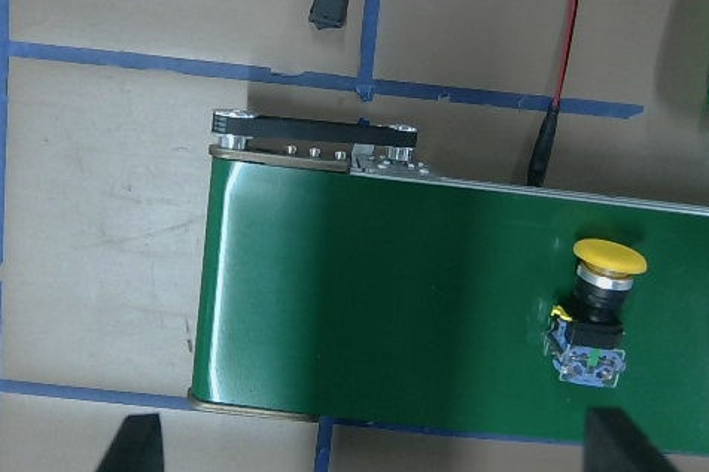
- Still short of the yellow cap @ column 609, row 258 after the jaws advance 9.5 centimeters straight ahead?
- Yes.
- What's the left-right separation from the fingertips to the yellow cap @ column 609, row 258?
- 15.0 centimeters right.
